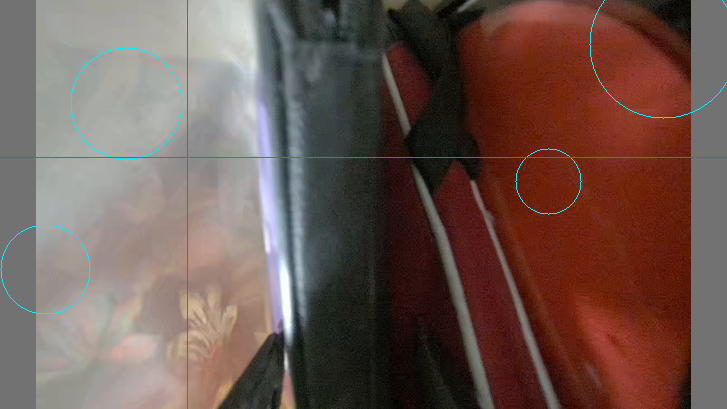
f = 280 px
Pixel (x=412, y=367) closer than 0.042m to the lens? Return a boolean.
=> false
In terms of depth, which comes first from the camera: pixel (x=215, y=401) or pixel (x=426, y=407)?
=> pixel (x=426, y=407)
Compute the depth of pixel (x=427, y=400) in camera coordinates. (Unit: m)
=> 0.086
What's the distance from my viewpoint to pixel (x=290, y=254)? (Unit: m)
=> 0.082
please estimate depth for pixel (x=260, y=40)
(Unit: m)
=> 0.073
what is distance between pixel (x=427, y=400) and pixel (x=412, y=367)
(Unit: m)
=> 0.012
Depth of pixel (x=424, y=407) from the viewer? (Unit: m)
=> 0.087
